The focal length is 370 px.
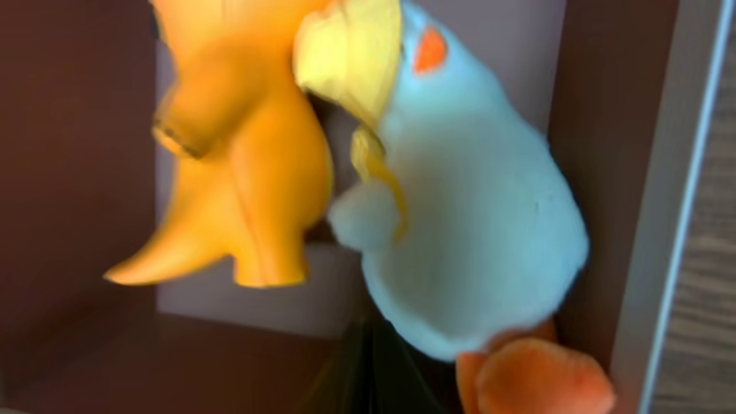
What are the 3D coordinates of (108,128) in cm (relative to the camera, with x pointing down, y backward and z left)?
(-3.3, -15.8, 10.9)

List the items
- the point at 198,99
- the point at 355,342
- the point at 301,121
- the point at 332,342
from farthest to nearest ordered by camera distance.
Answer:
the point at 332,342 > the point at 301,121 > the point at 198,99 > the point at 355,342

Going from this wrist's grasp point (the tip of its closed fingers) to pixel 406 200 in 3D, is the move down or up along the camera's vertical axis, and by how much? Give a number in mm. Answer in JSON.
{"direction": "up", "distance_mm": 36}

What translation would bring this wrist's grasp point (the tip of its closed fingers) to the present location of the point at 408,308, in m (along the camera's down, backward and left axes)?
(-0.004, -0.017, -0.013)

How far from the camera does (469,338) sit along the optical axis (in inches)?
4.27

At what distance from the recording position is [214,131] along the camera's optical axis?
0.10 meters

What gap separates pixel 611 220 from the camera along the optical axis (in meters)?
0.10

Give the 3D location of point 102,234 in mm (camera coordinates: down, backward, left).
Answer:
(13, -162, 115)

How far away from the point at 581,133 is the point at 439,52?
0.05 m

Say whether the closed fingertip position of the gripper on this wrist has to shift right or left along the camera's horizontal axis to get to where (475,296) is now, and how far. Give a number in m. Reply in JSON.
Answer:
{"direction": "right", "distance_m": 0.032}

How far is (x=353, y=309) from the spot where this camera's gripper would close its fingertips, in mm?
89

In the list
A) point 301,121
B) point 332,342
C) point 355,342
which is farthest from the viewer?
point 332,342

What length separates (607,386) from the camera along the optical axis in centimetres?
8.8

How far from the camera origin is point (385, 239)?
11.0 centimetres

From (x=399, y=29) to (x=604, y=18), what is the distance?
65 mm

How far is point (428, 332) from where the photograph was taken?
111mm

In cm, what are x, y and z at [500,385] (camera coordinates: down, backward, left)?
(4.7, -9.6, -3.5)

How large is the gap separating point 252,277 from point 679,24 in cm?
13.1

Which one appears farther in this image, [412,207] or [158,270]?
[158,270]

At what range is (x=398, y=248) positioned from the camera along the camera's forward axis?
0.11 m

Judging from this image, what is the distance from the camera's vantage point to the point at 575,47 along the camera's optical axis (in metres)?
0.14

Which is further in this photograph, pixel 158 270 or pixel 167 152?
pixel 167 152

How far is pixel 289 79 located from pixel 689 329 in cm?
19.5

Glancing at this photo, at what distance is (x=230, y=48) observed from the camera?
0.11 m

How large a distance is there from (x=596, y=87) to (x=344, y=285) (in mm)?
129

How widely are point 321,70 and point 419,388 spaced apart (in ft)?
0.31

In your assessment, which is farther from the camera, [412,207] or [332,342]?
[332,342]
